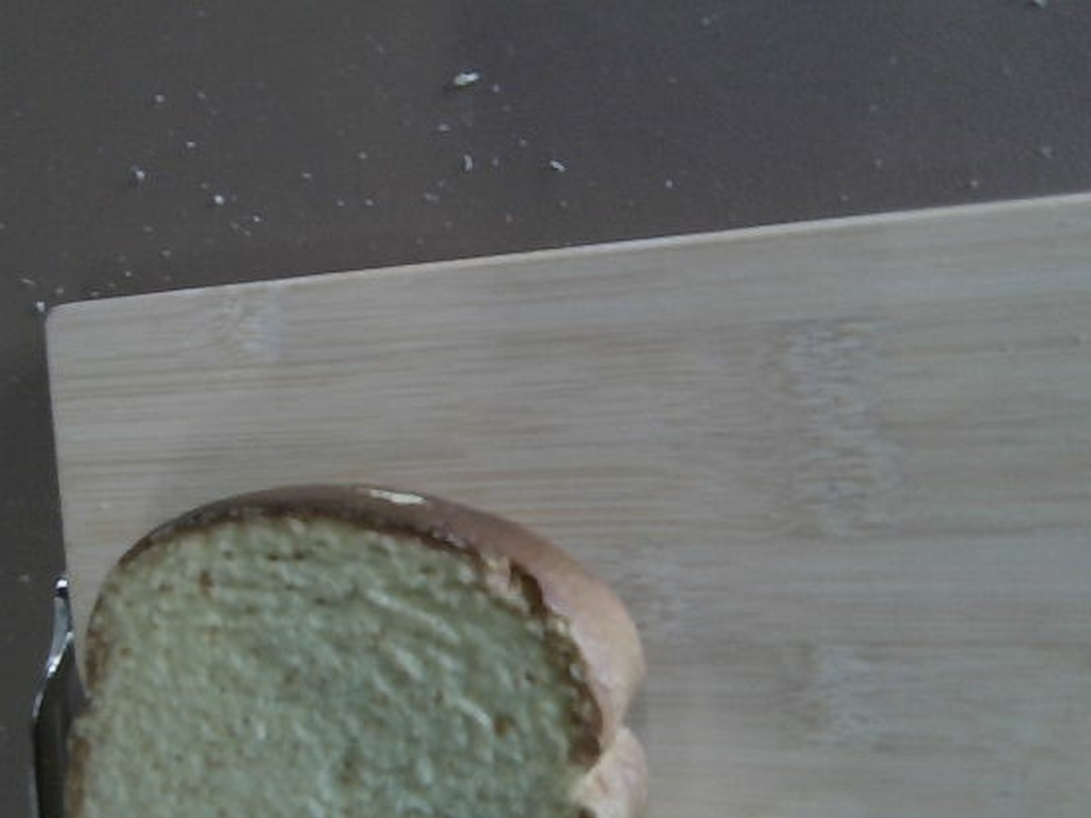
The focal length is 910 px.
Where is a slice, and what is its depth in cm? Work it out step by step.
Position in the image: (382, 720)
Opposite edges: (89, 709), (625, 709)
Apparent span = 625 - 89 = 536 px
Actual span ≈ 8.9 cm
Depth = focal length * actual span / apparent span = 910 * 8.9 / 536 = 15.1 cm
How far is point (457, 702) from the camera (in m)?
0.14
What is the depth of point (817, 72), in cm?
17.3
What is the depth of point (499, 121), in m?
0.19
